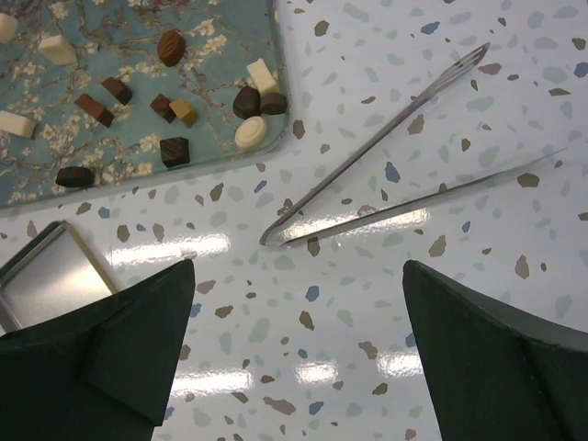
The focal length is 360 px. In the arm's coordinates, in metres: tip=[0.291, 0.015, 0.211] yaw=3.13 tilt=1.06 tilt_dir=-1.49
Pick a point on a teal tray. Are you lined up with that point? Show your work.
Teal tray: pixel (115, 34)
Spot straight below the gripper: (333, 282)
Gap right in the image ≈ -0.243 m
Gap up in the image ≈ 0.279 m
Image right, in the arm's axes = (cos(yaw), sin(yaw)) = (cos(3.13), sin(3.13)) = (-1.000, 0.012)
Image up, in the arm's axes = (-sin(yaw), cos(yaw)) = (-0.012, -1.000)
Move = gap right × image right + gap up × image up = -0.243 × (-1.000, 0.012) + 0.279 × (-0.012, -1.000) = (0.240, -0.282) m
Target = tip + move = (0.291, 0.015) + (0.240, -0.282) = (0.531, -0.267) m
Length of the move = √(0.240² + (-0.282)²) = 0.370 m
Lined up (within 0.02 m)? 0.370 ≥ 0.02, so no
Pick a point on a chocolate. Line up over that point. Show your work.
Chocolate: pixel (245, 105)
Spot straight below the gripper: (333, 282)
Gap right in the image ≈ -0.082 m
Gap up in the image ≈ 0.172 m
Image right, in the arm's axes = (cos(yaw), sin(yaw)) = (cos(3.13), sin(3.13)) = (-1.000, 0.012)
Image up, in the arm's axes = (-sin(yaw), cos(yaw)) = (-0.012, -1.000)
Move = gap right × image right + gap up × image up = -0.082 × (-1.000, 0.012) + 0.172 × (-0.012, -1.000) = (0.080, -0.173) m
Target = tip + move = (0.291, 0.015) + (0.080, -0.173) = (0.371, -0.158) m
Length of the move = √(0.080² + (-0.173)²) = 0.191 m
Lined up before moving (within 0.02 m)? 0.191 ≥ 0.02, so no
